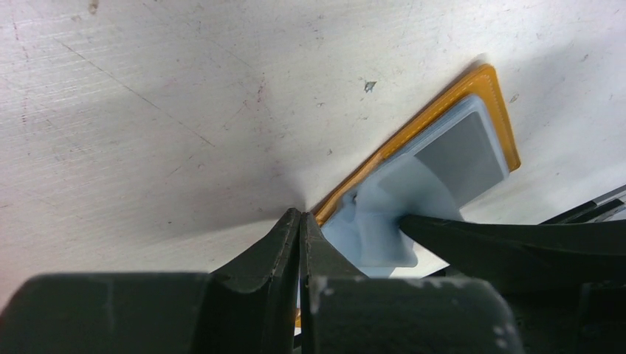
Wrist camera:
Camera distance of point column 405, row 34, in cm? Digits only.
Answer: 11.0
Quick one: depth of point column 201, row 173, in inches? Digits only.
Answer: 4.6
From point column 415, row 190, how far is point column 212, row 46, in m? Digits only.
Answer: 0.132
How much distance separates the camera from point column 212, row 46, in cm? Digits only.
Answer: 8.8
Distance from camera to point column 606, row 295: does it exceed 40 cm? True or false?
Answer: false
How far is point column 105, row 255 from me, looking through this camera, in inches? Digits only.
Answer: 4.9
